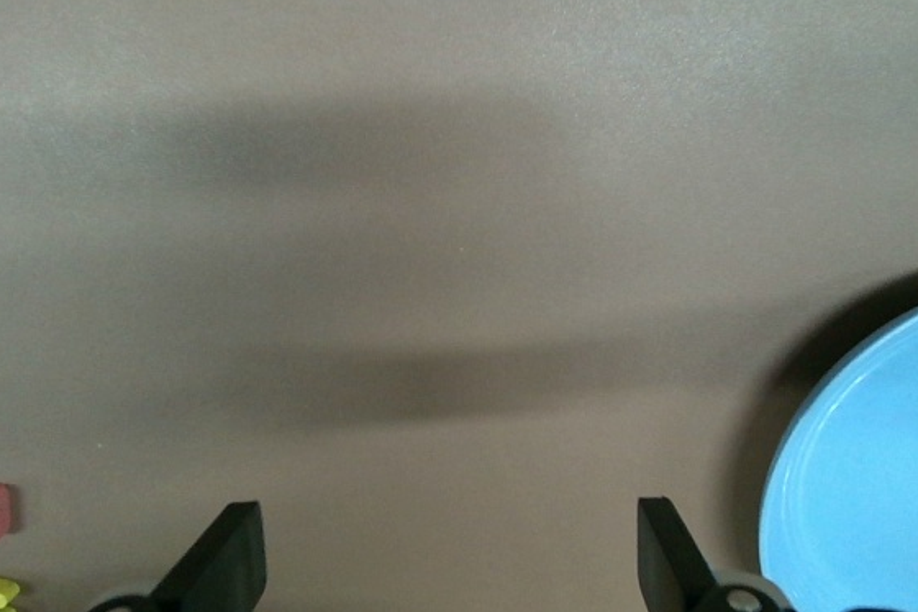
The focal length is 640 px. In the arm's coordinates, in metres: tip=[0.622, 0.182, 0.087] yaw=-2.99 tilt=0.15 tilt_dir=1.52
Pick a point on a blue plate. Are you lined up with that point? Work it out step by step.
Blue plate: at (917, 471)
Going straight down, the gripper lands at: (471, 368)
Gap right in the picture ≈ 0.184 m
Gap up in the picture ≈ -0.047 m
Picture right, in the arm's axes = (cos(yaw), sin(yaw)) = (cos(-2.99), sin(-2.99)) = (-0.989, -0.151)
Picture up, in the arm's axes = (-sin(yaw), cos(yaw)) = (0.151, -0.989)
Move = gap right × picture right + gap up × picture up = 0.184 × (-0.989, -0.151) + (-0.047) × (0.151, -0.989) = (-0.189, 0.019) m
Goal = tip + move = (0.622, 0.182) + (-0.189, 0.019) = (0.433, 0.201) m
Length of the move = √((-0.189)² + 0.019²) = 0.190 m
Lined up (within 0.02 m)? 0.190 ≥ 0.02, so no
